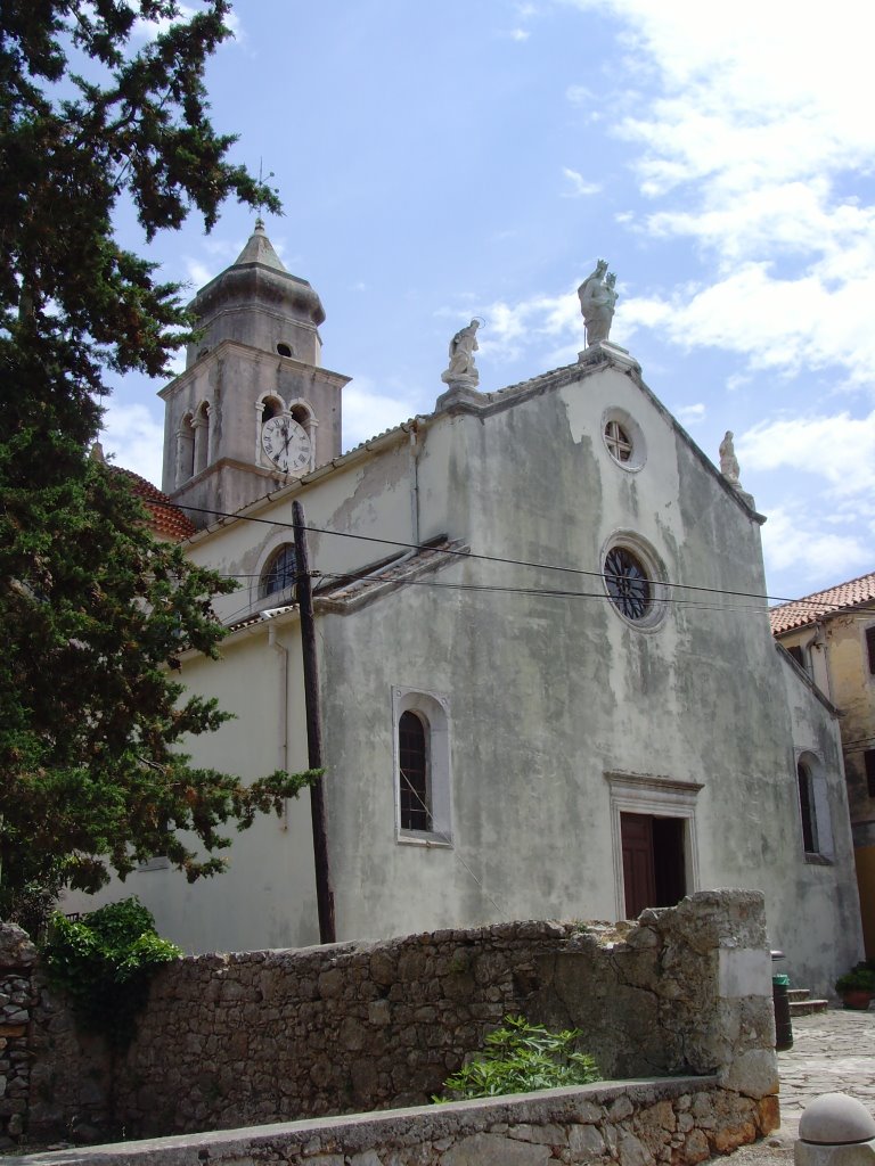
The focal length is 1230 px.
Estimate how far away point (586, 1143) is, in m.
6.852
